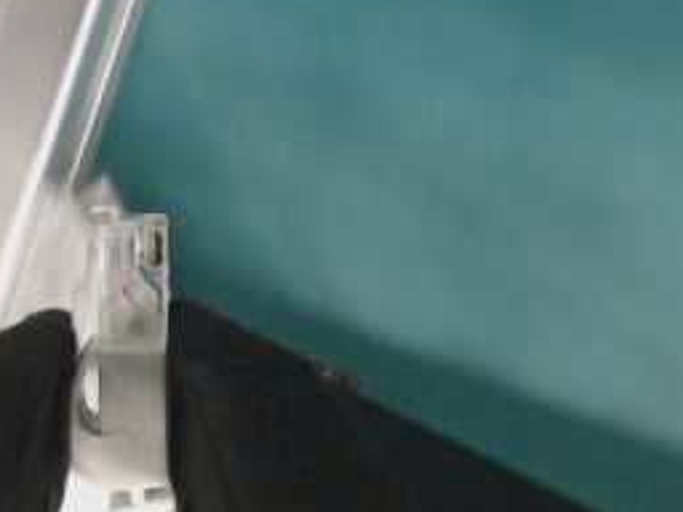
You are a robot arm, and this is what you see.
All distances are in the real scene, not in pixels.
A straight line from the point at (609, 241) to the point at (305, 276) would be 0.038 metres long.
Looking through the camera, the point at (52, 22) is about 0.193 metres away.
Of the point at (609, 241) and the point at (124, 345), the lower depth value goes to the point at (124, 345).
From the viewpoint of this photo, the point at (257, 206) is 0.225 metres away.
